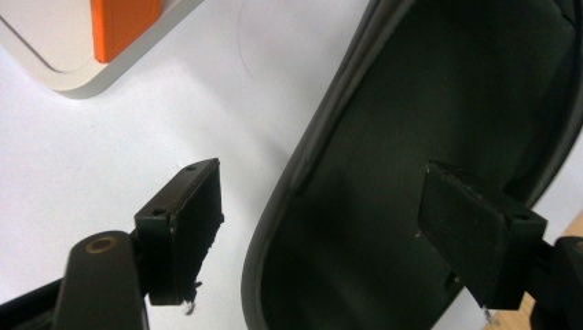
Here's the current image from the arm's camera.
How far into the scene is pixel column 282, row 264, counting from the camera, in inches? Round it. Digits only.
5
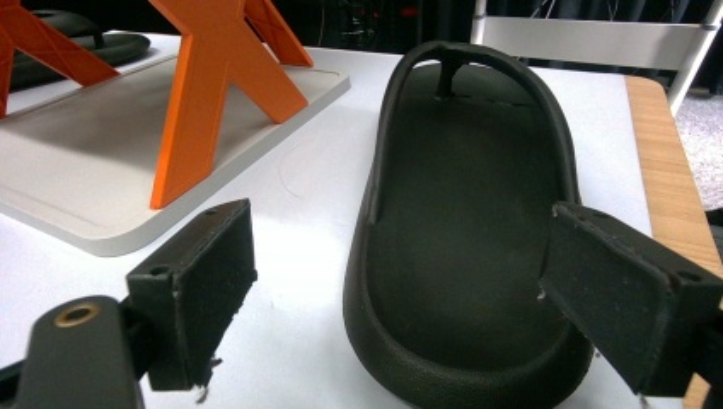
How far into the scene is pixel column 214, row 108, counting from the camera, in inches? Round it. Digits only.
8
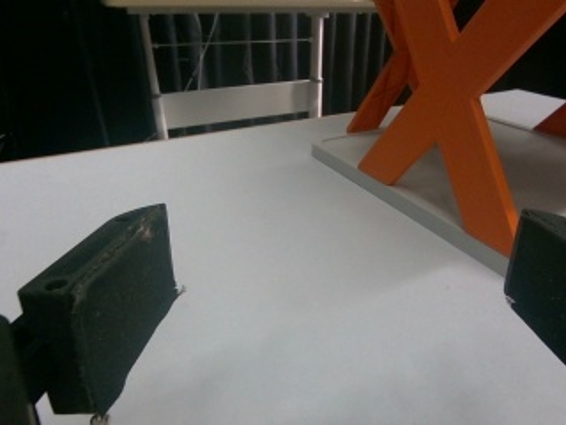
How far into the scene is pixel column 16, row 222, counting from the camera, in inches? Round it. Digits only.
10
